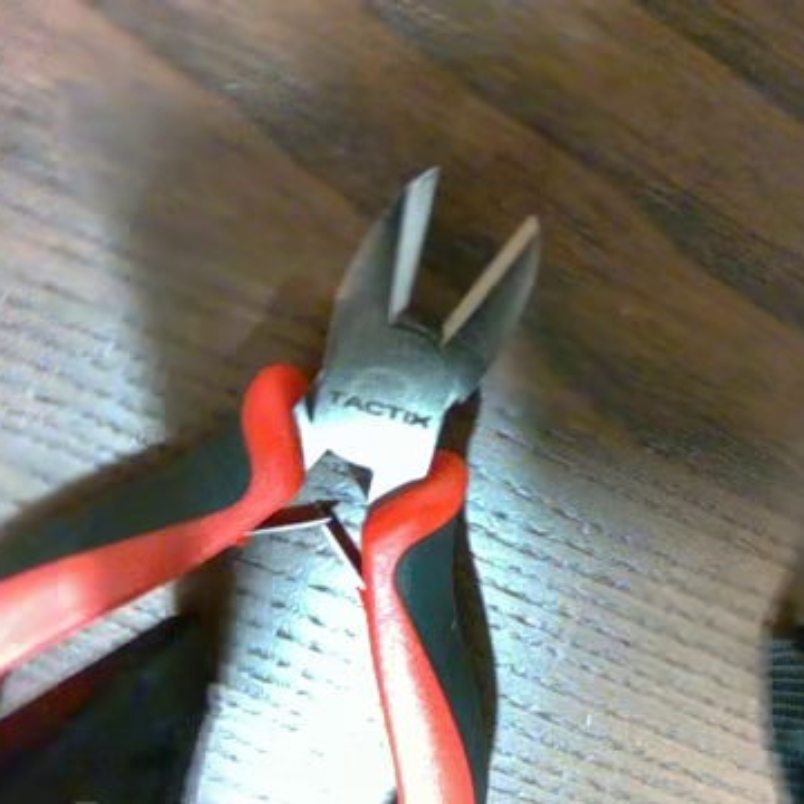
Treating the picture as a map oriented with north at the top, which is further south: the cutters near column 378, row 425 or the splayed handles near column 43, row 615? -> the splayed handles
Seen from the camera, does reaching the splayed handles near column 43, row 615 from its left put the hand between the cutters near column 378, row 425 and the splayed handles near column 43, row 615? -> no
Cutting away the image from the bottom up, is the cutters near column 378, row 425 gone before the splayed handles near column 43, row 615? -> no
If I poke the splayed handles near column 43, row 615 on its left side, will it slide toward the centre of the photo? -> yes
